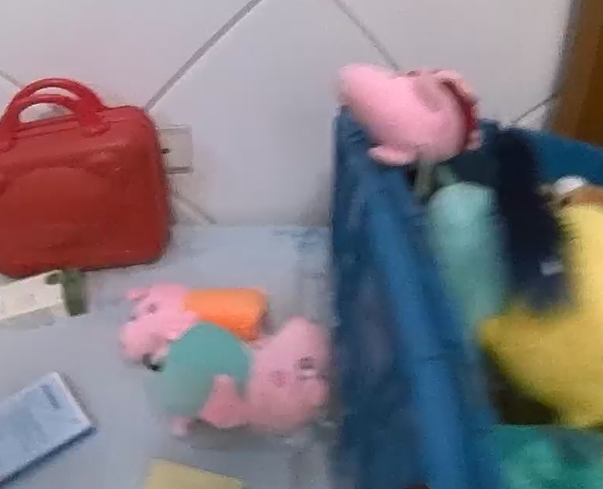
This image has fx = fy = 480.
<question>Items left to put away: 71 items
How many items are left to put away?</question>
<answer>71 items</answer>
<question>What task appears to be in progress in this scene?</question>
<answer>Soft toys appear to be being sorted into or out of a container.</answer>
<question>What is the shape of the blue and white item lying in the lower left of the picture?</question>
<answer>Flat and rectangular</answer>
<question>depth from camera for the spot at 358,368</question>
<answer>0.390 m</answer>
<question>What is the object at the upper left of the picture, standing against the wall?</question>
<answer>A red case with handles</answer>
